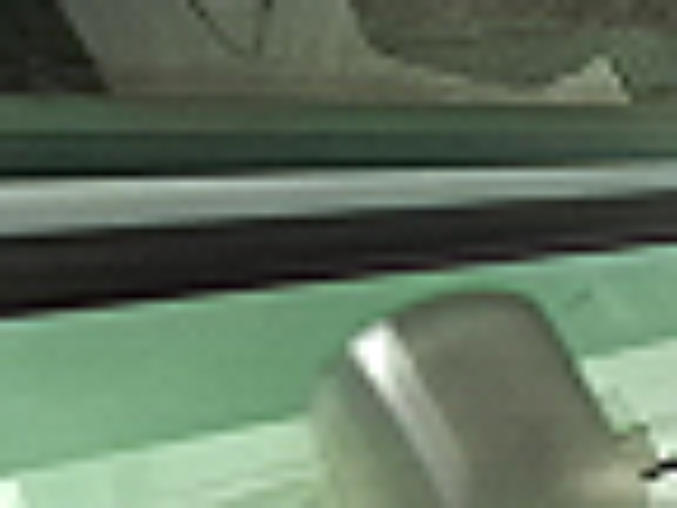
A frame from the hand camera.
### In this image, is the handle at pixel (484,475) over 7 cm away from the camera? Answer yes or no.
yes

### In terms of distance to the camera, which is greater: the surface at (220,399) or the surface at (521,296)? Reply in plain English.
Probably the surface at (220,399).

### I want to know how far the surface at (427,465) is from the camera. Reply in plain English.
About 10 cm from the camera.

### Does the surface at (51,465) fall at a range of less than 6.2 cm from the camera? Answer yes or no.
no

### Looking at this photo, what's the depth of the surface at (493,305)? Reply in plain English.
It's 11 cm away.

